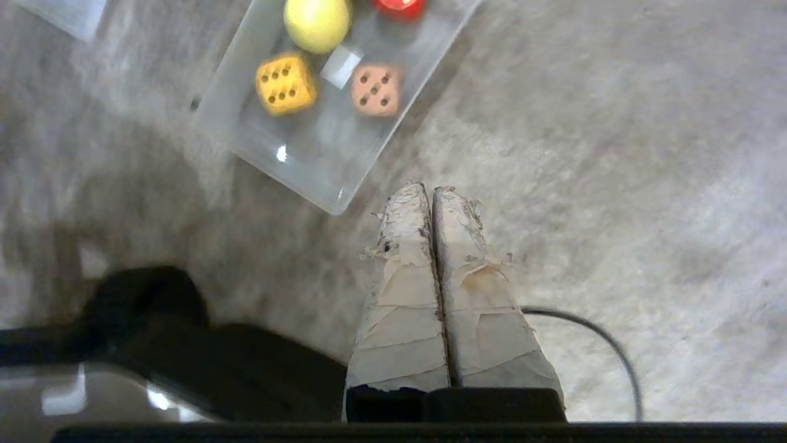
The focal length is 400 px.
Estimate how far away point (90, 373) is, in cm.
27.5
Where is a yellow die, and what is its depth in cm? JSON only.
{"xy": [285, 80], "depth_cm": 40.6}
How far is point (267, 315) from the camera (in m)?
0.54
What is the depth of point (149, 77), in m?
0.47
